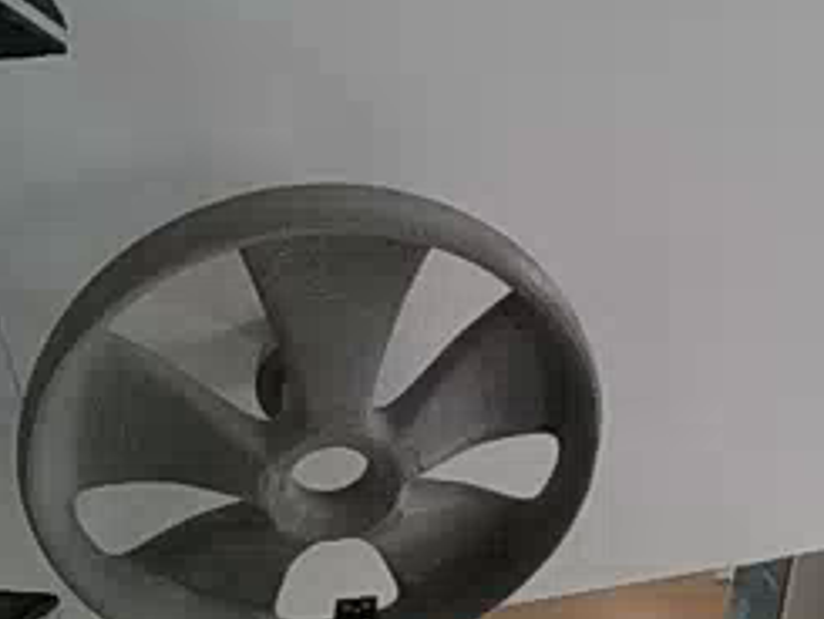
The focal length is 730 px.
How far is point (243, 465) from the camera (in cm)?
35.2
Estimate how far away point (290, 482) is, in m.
0.362
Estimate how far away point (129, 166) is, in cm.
43.8
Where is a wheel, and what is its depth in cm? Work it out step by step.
Location: (122, 422)
Endpoints: (21, 428), (596, 428)
Apparent size = 596 − 21 = 575 px
Actual size ≈ 27.4 cm
Distance from the camera = focal length × actual size ÷ apparent size = 730 × 27.4 ÷ 575 = 34.8 cm
